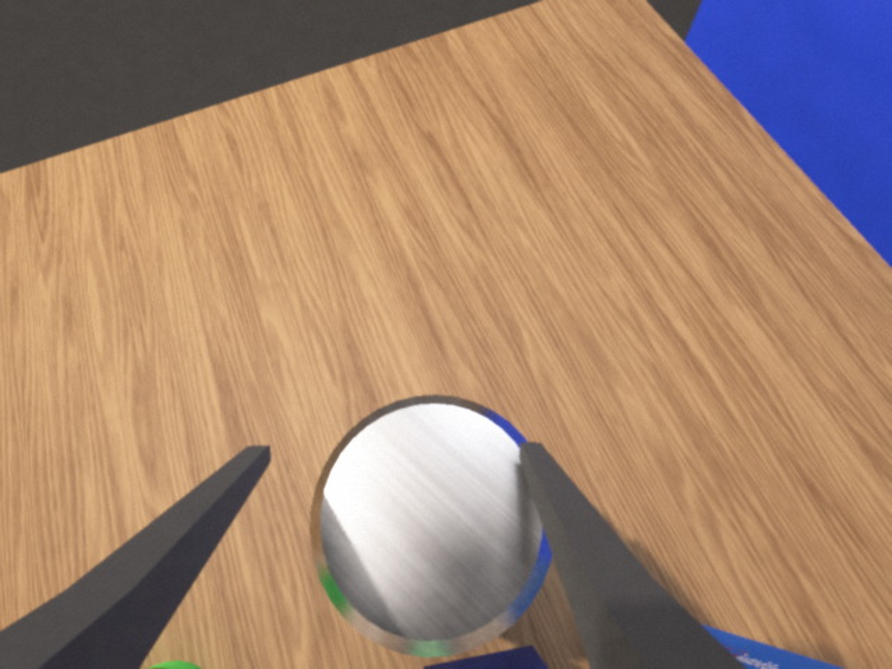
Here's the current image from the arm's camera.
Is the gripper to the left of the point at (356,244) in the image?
no

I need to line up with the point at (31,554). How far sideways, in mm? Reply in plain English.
Relative to the jaws, the side-to-side position of the point at (31,554) is 188 mm to the left.

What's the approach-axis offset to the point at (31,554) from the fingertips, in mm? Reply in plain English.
The point at (31,554) lies ahead of the gripper tips, along the gripper axis, by 106 mm.

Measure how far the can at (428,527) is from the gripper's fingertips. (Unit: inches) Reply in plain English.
The distance from the fingertips to the can at (428,527) is 0.9 in.

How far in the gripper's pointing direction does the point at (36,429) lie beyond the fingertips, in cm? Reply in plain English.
The forward offset of the point at (36,429) from the gripper's fingertips along the tool axis is 14.2 cm.

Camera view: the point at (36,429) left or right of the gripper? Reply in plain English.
Compared with the jaws, the point at (36,429) is off to the left.

